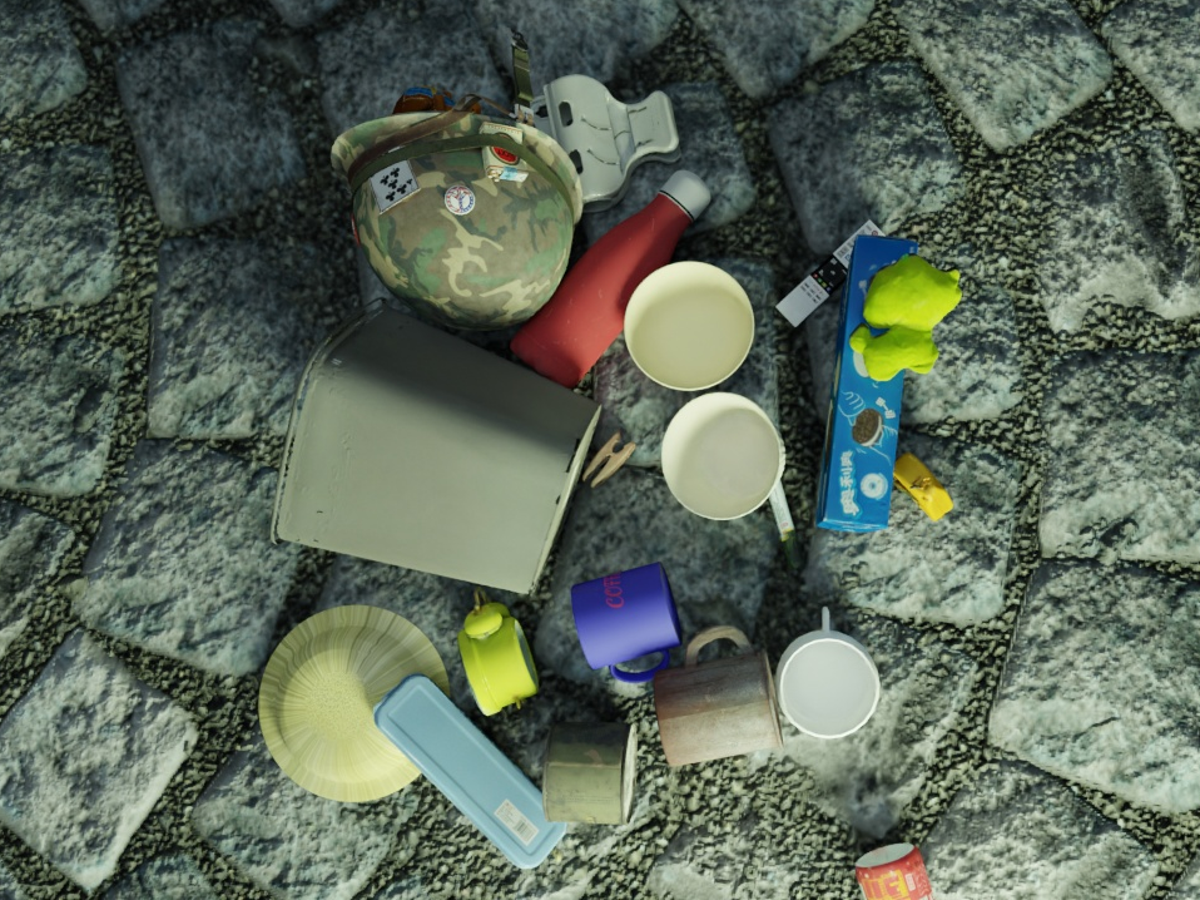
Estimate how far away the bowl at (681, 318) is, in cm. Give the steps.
Endpoints: (623, 326), (754, 326)
Real size ≈ 12.3 cm
Size in pixels = 754 − 623 = 131 px
Focal length ≈ 1150 px
Depth = focal length × real size ÷ size in pixels = 1150 × 12.3 ÷ 131 = 108.0 cm
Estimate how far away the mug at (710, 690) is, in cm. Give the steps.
Endpoints: (705, 629), (728, 757)
Real size ≈ 11.8 cm
Size in pixels = √((728 − 705)² + (757 − 629)²) = 130 px
Depth = focal length × real size ÷ size in pixels = 1150 × 11.8 ÷ 130 = 104.4 cm
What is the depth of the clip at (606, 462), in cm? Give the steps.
Endpoints: (631, 442), (590, 486)
Real size ≈ 5.7 cm
Size in pixels = √((631 − 590)² + (486 − 442)²) = 60 px
Depth = focal length × real size ÷ size in pixels = 1150 × 5.7 ÷ 60 = 109.2 cm
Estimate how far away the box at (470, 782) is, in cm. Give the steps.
Endpoints: (390, 691), (549, 853)
Real size ≈ 21.0 cm
Size in pixels = √((549 − 390)² + (853 − 691)²) = 227 px
Depth = focal length × real size ÷ size in pixels = 1150 × 21.0 ÷ 227 = 106.4 cm
